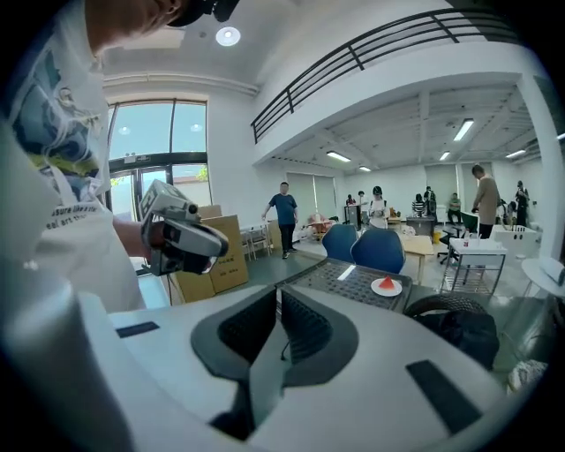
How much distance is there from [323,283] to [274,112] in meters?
3.749

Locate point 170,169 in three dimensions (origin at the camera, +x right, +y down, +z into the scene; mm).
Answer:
(-2716, -1285, 2571)

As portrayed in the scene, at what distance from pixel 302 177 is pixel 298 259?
3.384 metres

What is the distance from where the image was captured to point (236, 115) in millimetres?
3194

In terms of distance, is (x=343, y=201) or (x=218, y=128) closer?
(x=218, y=128)

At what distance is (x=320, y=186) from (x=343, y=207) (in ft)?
5.251

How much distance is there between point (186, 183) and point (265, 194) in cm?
220.3

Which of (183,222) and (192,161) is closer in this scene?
(183,222)

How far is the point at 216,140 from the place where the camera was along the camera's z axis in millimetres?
3000

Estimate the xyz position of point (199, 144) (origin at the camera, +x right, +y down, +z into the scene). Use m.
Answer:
(-2.218, -2.094, 2.927)

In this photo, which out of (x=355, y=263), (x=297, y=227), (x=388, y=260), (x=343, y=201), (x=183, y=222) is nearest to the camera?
(x=183, y=222)

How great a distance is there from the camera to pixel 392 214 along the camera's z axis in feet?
13.567

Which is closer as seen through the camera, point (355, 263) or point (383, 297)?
point (383, 297)

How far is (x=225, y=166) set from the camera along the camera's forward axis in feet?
10.530

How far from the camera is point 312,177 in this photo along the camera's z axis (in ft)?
17.457

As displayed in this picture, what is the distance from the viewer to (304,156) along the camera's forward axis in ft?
13.615

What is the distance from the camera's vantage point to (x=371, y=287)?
584 millimetres

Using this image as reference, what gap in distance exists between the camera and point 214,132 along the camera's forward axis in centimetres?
294.8

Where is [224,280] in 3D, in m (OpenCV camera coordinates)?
(-0.841, 0.854, 1.780)

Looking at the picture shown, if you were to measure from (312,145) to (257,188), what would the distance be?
1949 mm

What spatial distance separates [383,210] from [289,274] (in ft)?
6.600

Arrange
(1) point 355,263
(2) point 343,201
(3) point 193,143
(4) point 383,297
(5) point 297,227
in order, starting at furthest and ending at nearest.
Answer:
(2) point 343,201 > (5) point 297,227 > (3) point 193,143 > (1) point 355,263 > (4) point 383,297

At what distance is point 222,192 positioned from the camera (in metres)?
3.214
